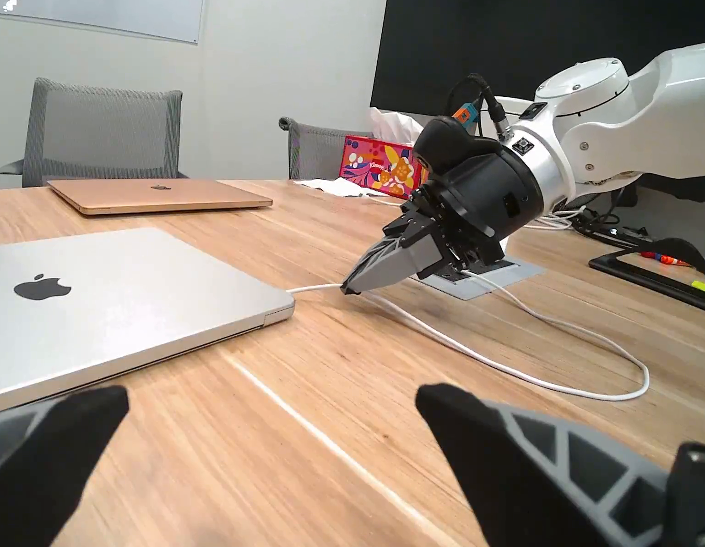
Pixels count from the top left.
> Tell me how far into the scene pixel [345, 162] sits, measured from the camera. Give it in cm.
112.9 centimeters
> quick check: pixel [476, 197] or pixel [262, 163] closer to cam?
pixel [476, 197]
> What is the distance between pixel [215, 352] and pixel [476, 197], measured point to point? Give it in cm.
22.7 centimeters
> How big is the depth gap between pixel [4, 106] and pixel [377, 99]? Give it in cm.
32.4 centimeters
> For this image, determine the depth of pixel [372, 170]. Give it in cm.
108.0 centimeters
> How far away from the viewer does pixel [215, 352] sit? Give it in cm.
28.3 centimeters
